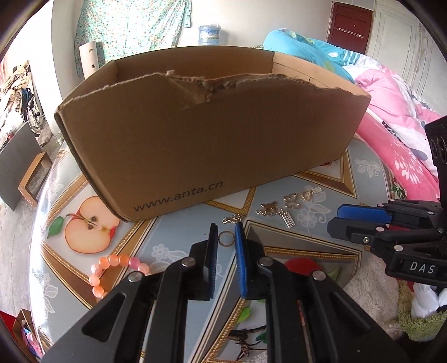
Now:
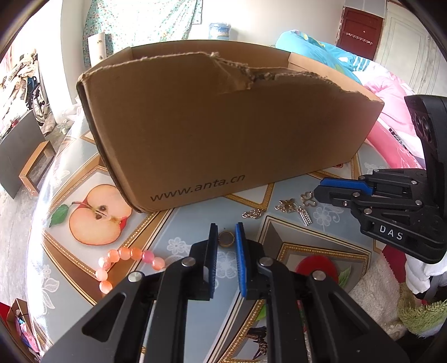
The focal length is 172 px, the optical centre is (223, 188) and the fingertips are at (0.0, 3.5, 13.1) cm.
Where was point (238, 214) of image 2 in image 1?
[219, 220]
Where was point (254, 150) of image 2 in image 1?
[229, 157]
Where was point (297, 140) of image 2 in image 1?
[274, 143]
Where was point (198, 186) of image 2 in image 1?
[177, 195]
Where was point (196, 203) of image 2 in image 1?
[178, 211]
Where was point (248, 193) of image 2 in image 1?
[228, 198]
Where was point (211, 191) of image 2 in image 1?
[191, 198]
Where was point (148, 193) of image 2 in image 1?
[130, 204]
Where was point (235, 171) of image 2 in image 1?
[212, 178]
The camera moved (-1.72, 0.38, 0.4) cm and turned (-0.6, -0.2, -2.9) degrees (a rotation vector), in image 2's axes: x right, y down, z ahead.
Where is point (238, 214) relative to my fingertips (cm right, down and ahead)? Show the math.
Same point in image 1: (219, 220)
Lens distortion: small
Without the rotation = (219, 220) rotated by (0.6, 0.2, 2.9) degrees = (218, 218)
Parallax in x = 218 - 238 = -20 px
Pixels from centre = 218 - 223 = -5 px
Depth = (focal length × move right - pixels from centre × move ahead) / parallax = (172 × (-1.72) - (-5) × 0.4) / (-20) = (-295.84 - (-2)) / (-20) = -293.84 / (-20) = 14.7 cm
Right of the camera = (x - centre x) × depth / focal length = (238 - 223) × 14.7 / 172 = 1.3 cm
Down from the camera = (y - centre y) × depth / focal length = (214 - 188) × 14.7 / 172 = 2.2 cm
Offset = (right, down, depth) - fingertips = (1.3, 2.2, 14.7) - (0.0, 3.5, 13.1) = (1.3, -1.3, 1.6) cm
Between the fingers? no
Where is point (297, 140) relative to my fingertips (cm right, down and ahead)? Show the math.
Same point in image 1: (274, 143)
Lens distortion: too large to triangulate
Estimated depth ≈ 12.5 cm
Right of the camera ≈ 5.9 cm
Down from the camera ≈ -3.8 cm
Offset = (right, down, depth) - fingertips = (5.9, -3.8, 12.5) - (0.0, 3.5, 13.1) = (5.9, -7.3, -0.6) cm
Between the fingers? no
